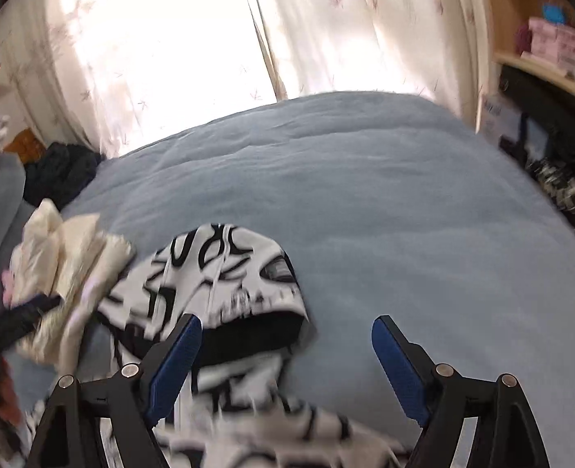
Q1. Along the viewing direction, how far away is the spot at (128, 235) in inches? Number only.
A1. 16.1

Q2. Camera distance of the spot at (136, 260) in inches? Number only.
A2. 14.2

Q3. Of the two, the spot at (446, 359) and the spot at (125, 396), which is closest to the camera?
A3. spot at (125, 396)

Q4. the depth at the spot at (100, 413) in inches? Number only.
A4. 2.0

